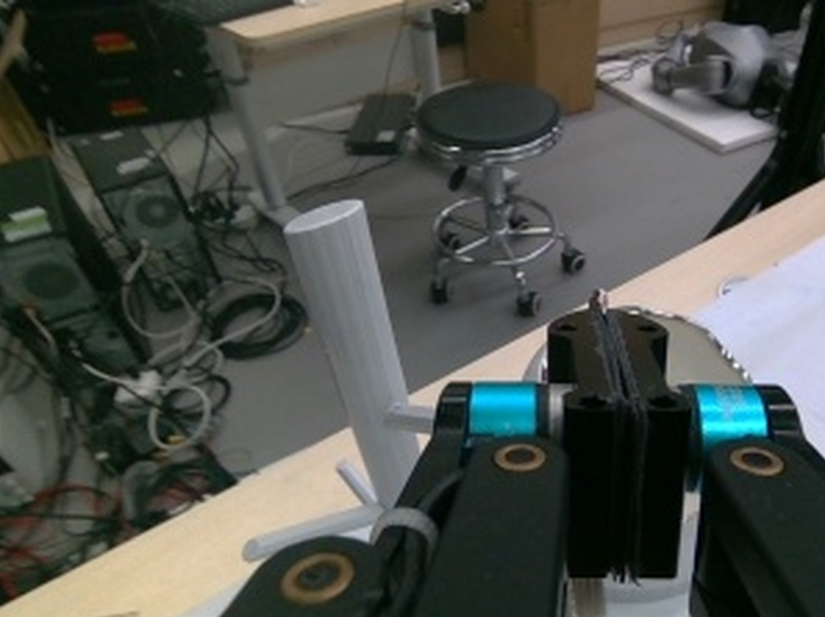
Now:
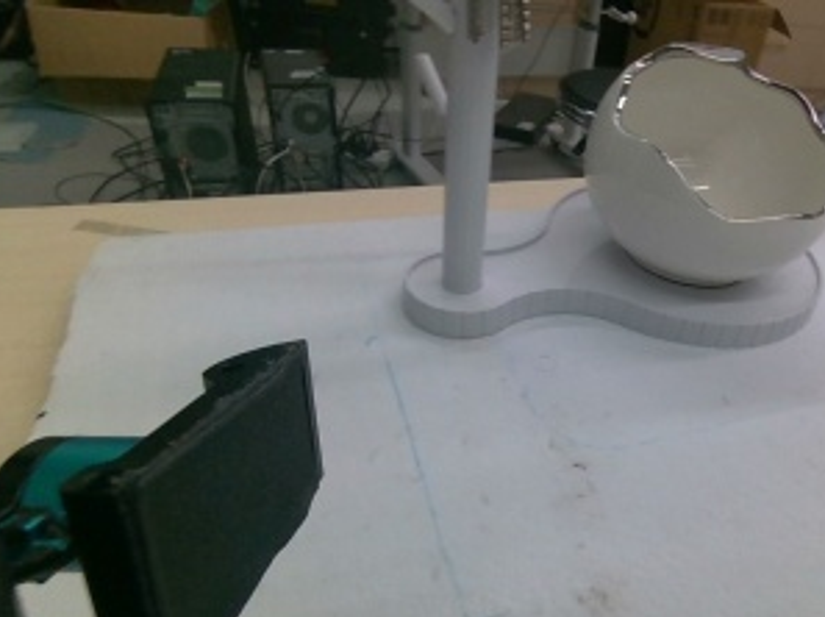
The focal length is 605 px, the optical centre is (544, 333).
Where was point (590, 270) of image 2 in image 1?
hidden
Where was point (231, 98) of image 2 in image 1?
[62, 227]
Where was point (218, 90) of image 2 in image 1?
[41, 220]
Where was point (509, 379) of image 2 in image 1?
out of view
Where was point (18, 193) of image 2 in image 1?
out of view
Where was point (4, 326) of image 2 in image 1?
out of view
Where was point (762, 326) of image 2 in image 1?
hidden
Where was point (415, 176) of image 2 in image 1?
[287, 231]
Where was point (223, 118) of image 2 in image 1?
[60, 250]
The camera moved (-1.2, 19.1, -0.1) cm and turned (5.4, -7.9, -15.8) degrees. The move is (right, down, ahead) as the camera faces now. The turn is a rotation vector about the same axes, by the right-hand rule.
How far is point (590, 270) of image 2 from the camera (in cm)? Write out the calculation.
Match in image 1: hidden, so can't triangulate
Depth by eye ≈ 33.2 cm
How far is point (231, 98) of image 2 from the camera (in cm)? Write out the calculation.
Match in image 1: (62, 227)
Lens distortion: small
With the camera's turn undone = (62, 227) rotated by (-5.4, 7.9, 15.8) degrees = (226, 188)
Parallax in y = 188 - 98 = 90 px
Pixels from centre = 188 - 333 = -145 px
Depth = (focal length · move down - pixels from centre · move ahead) / parallax = (605 · 19.1 - (-145) · (-0.1)) / 90 = (11555.5 - 14.5) / 90 = 11541 / 90 = 128.2 cm
